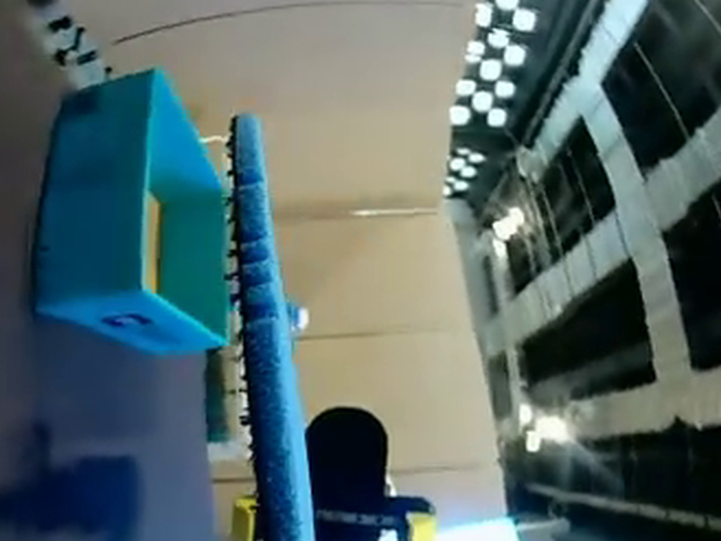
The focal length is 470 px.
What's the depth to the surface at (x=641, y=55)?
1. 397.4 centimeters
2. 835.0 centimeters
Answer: 1. 397.4 centimeters
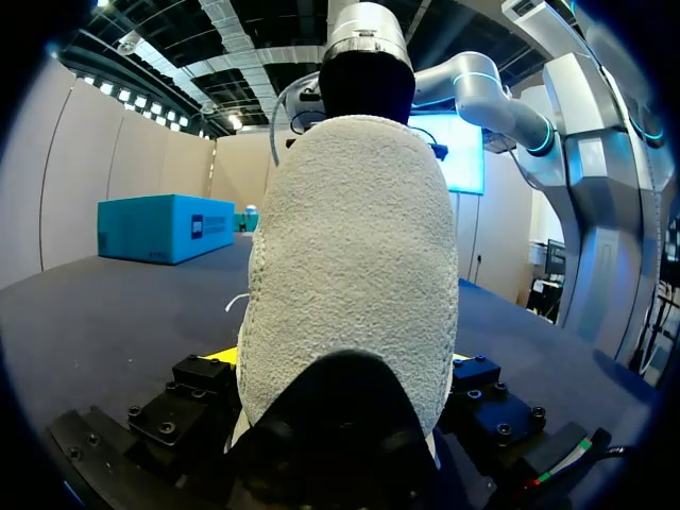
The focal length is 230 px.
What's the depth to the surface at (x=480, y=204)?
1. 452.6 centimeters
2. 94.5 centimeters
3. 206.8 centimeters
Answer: 3. 206.8 centimeters
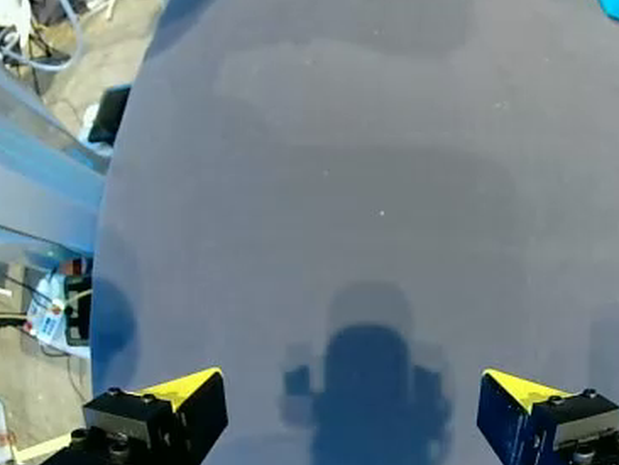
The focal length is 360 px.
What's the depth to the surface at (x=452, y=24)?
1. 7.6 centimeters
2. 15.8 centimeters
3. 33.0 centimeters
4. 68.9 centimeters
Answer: 3. 33.0 centimeters
